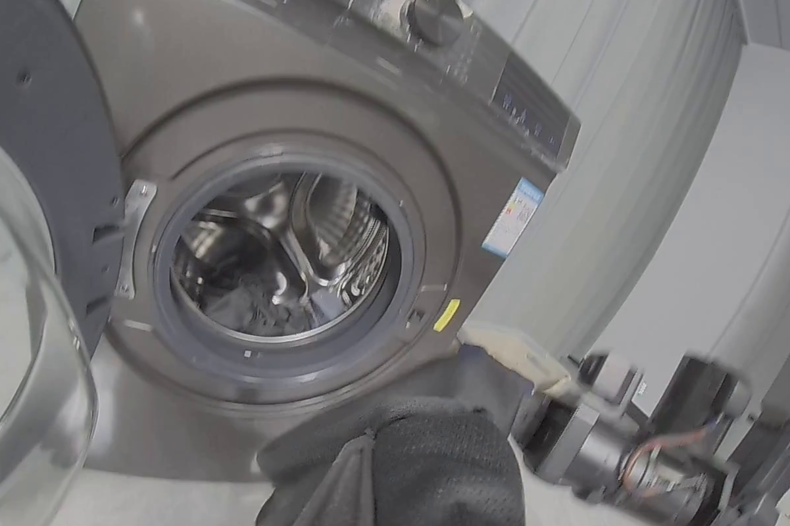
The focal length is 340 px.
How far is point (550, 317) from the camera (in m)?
1.74
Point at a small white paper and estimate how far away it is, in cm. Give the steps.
Location: (525, 196)
Edges: (493, 253), (534, 185)
Apparent size = √((534 - 493)² + (253 - 185)²) = 79 px
Real size ≈ 11.5 cm
Depth = focal length × real size / apparent size = 340 × 11.5 / 79 = 49.5 cm
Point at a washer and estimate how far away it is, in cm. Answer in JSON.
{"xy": [341, 154], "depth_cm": 34.7}
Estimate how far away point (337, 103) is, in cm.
31.8
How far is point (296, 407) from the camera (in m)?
0.50
